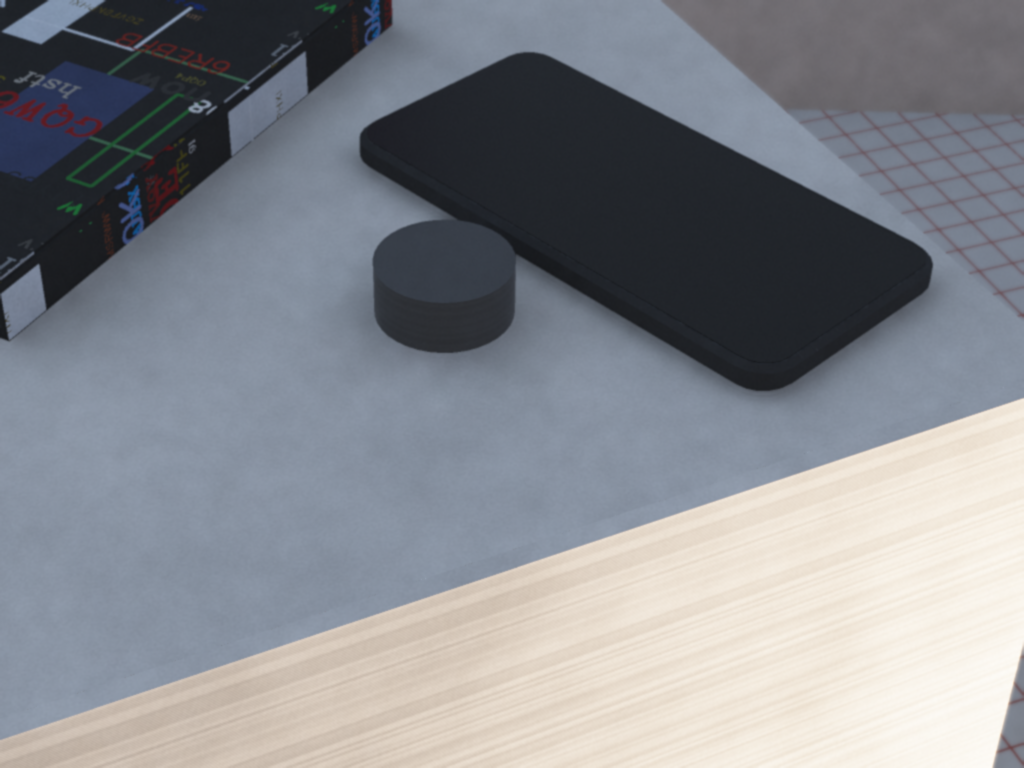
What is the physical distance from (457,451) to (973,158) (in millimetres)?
2798

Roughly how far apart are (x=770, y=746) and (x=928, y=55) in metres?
2.790

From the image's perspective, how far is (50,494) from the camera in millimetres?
445

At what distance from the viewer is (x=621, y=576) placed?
447 millimetres

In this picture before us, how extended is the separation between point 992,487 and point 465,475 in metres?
0.133

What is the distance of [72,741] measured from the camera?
0.399m

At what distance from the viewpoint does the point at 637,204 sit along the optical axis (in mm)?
524

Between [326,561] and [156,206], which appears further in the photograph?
[156,206]

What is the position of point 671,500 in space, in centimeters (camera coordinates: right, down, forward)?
(3.5, 2.6, 44.7)

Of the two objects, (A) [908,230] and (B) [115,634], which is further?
(A) [908,230]

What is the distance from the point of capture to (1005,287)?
2872mm

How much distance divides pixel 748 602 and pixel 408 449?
0.289 ft

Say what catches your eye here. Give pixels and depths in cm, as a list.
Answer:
- phone (651, 218): 51.9 cm

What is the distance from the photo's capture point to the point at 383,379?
479 mm

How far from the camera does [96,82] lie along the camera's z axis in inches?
21.58

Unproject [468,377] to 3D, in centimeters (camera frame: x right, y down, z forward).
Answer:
(-1.0, -0.2, 48.0)

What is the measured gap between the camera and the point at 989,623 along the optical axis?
52.7 centimetres

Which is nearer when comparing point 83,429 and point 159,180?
point 83,429
